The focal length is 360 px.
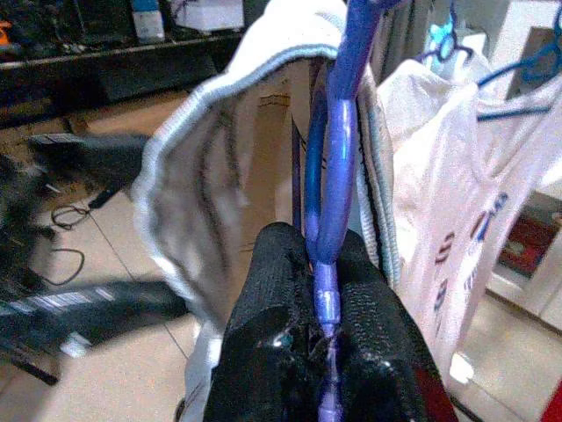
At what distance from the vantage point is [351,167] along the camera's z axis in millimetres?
64

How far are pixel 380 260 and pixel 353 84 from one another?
4.6cm

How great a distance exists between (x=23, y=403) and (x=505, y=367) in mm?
1224

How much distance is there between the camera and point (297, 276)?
0.226 ft

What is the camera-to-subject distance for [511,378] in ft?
2.999

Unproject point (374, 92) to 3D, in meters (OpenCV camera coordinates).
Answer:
(0.020, -0.024, 0.076)

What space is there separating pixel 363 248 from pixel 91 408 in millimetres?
1026

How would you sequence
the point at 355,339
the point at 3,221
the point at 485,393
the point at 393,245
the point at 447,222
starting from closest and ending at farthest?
the point at 355,339 → the point at 393,245 → the point at 3,221 → the point at 447,222 → the point at 485,393

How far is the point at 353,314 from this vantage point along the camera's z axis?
6.4cm

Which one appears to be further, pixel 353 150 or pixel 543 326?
pixel 543 326

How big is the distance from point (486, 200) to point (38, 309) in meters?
0.470

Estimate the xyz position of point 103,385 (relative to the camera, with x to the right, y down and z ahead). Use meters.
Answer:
(-0.451, 0.449, 0.891)

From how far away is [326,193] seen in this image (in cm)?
6.6

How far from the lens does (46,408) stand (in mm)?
858

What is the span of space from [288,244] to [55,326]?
0.092 meters

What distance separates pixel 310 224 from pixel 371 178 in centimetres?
1.8

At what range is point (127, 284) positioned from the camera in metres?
0.116

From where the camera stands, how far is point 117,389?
88.2cm

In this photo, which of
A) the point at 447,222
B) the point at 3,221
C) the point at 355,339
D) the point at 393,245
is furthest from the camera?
the point at 447,222

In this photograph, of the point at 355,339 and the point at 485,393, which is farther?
the point at 485,393

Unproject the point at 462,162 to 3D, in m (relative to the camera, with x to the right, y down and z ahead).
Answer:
(0.194, -0.048, 0.382)

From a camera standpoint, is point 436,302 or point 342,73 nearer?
point 342,73

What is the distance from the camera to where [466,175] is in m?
0.398
